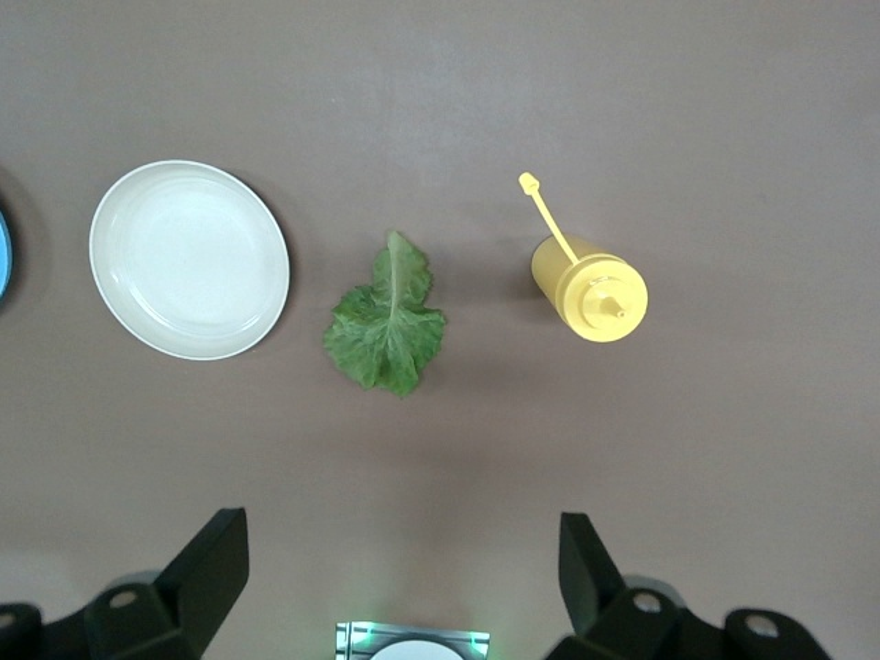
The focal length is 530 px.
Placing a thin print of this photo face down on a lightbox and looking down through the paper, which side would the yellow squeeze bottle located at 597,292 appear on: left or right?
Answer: left
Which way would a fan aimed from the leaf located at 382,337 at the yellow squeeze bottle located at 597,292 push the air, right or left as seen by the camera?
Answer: right
